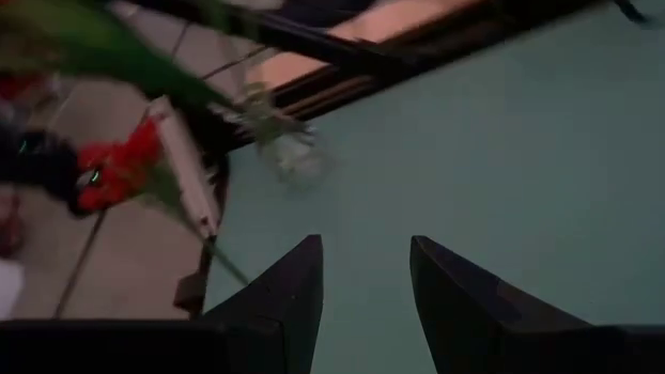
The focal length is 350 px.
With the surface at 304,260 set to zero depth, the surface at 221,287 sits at 231mm.
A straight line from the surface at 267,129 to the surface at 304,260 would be 236mm long.
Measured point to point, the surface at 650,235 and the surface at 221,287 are 315mm apart.
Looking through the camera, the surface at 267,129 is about 307mm away.
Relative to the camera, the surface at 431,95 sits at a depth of 327mm.
